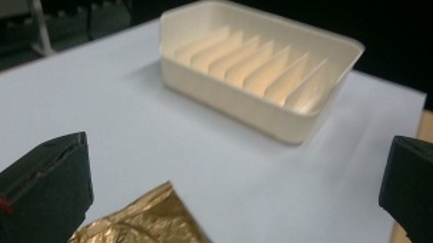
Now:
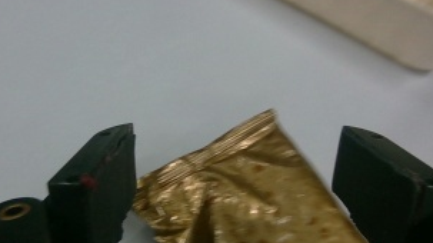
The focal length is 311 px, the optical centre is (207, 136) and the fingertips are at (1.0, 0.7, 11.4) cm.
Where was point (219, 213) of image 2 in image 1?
out of view
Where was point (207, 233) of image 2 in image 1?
out of view
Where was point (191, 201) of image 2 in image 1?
out of view
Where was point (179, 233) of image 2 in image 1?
out of view
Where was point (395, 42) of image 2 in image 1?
[269, 126]
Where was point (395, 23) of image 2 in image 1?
[265, 115]
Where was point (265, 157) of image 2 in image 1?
[160, 213]
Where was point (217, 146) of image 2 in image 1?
[130, 208]
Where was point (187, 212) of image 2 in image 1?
out of view
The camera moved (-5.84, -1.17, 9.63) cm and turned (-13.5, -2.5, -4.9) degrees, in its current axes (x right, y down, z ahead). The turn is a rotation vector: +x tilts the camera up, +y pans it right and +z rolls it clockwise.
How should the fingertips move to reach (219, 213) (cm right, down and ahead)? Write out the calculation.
In image 1: out of view, so can't triangulate
Depth by eye ~ 13.6 cm
Right of the camera = (x - centre x) * depth / focal length = (219 - 207) * 13.6 / 311 = 0.5 cm
Down from the camera = (y - centre y) * depth / focal length = (213 - 136) * 13.6 / 311 = 3.4 cm
From the fingertips = (right, down, depth) - fingertips = (0.5, 3.4, 13.6) - (1.0, 0.7, 11.4) = (-0.5, 2.7, 2.2) cm
Is that point where the fingertips would close? no
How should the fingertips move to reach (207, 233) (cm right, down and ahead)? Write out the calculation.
In image 1: out of view, so can't triangulate
Depth by eye ~ 13.3 cm
Right of the camera = (x - centre x) * depth / focal length = (207 - 207) * 13.3 / 311 = 0.0 cm
Down from the camera = (y - centre y) * depth / focal length = (233 - 136) * 13.3 / 311 = 4.1 cm
From the fingertips = (right, down, depth) - fingertips = (0.0, 4.1, 13.3) - (1.0, 0.7, 11.4) = (-1.0, 3.4, 1.9) cm
Is that point where the fingertips would close? no
